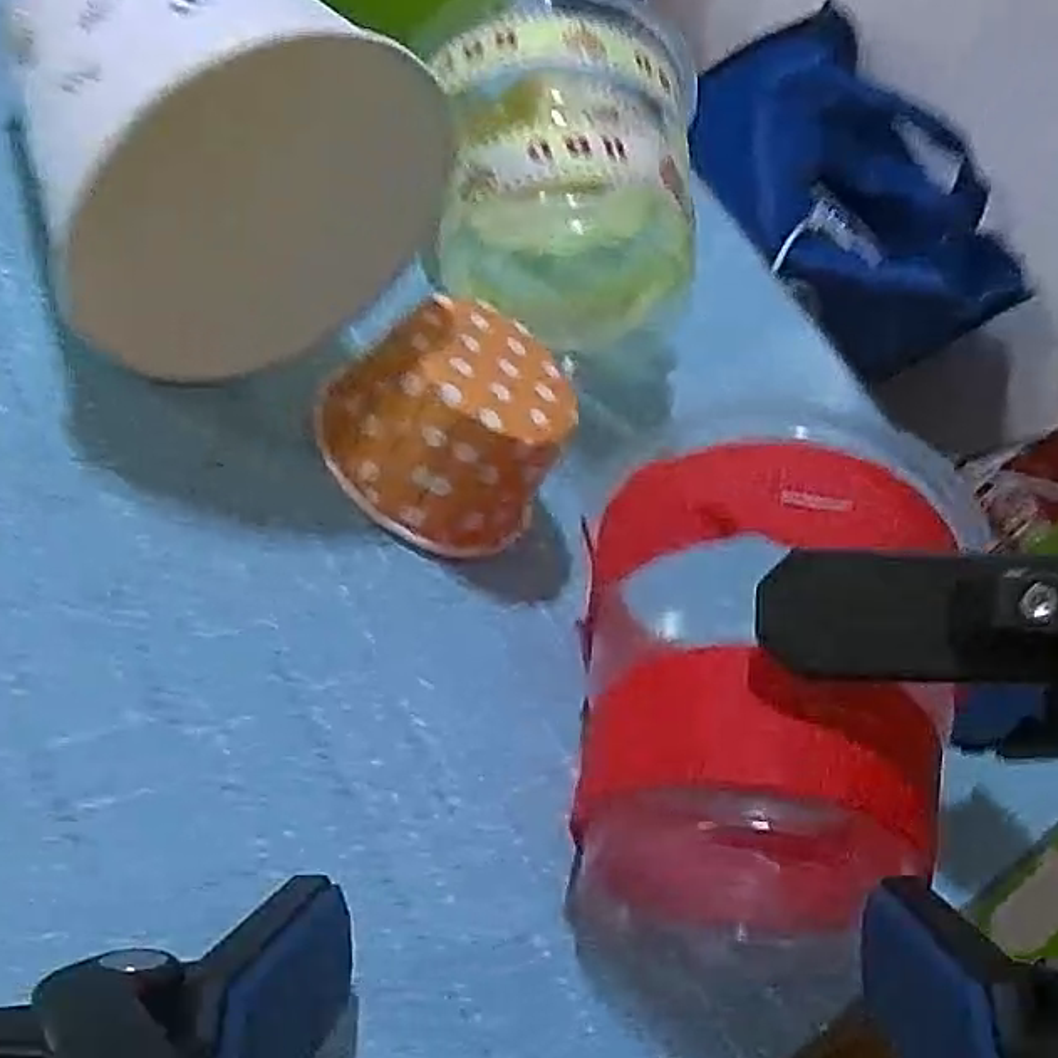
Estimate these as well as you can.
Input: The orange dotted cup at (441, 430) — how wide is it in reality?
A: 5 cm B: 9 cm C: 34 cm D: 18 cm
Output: A
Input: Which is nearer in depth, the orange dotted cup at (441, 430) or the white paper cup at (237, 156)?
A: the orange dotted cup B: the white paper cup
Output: B
